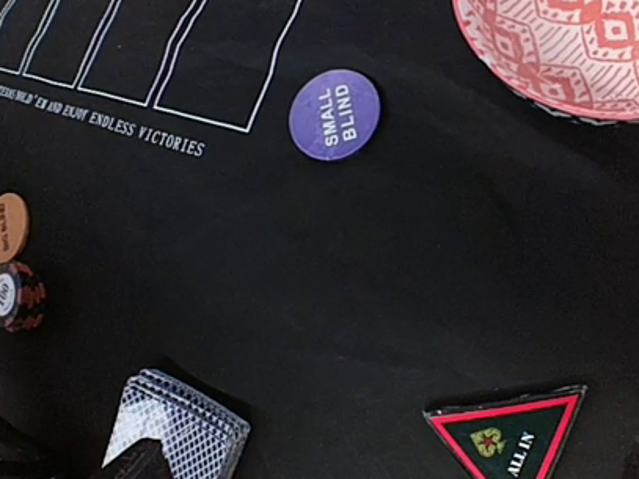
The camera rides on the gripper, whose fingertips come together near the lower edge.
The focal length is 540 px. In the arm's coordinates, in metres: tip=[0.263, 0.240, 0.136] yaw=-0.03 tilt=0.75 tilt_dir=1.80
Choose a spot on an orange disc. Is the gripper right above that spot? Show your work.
Orange disc: at (7, 225)
Where the gripper would land: (466, 403)
Error right in the image ≈ -0.296 m
Error up in the image ≈ 0.093 m
Image right, in the arm's axes = (cos(yaw), sin(yaw)) = (cos(-0.03), sin(-0.03)) = (1.000, -0.030)
Image up, in the arm's axes = (-sin(yaw), cos(yaw)) = (0.030, 1.000)
Move = error right × image right + error up × image up = -0.296 × (1.000, -0.030) + 0.093 × (0.030, 1.000) = (-0.293, 0.102) m
New position = tip + move = (0.263, 0.240) + (-0.293, 0.102) = (-0.030, 0.342) m
Length of the move = √((-0.293)² + 0.102²) = 0.310 m
Lined up (within 0.02 m)? 0.310 ≥ 0.02, so no
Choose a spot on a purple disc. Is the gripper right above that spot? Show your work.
Purple disc: at (335, 110)
Where the gripper would land: (466, 403)
Error right in the image ≈ -0.057 m
Error up in the image ≈ 0.135 m
Image right, in the arm's axes = (cos(yaw), sin(yaw)) = (cos(-0.03), sin(-0.03)) = (1.000, -0.030)
Image up, in the arm's axes = (-sin(yaw), cos(yaw)) = (0.030, 1.000)
Move = error right × image right + error up × image up = -0.057 × (1.000, -0.030) + 0.135 × (0.030, 1.000) = (-0.053, 0.137) m
New position = tip + move = (0.263, 0.240) + (-0.053, 0.137) = (0.210, 0.377) m
Length of the move = √((-0.053)² + 0.137²) = 0.147 m
Lined up (within 0.02 m)? 0.147 ≥ 0.02, so no
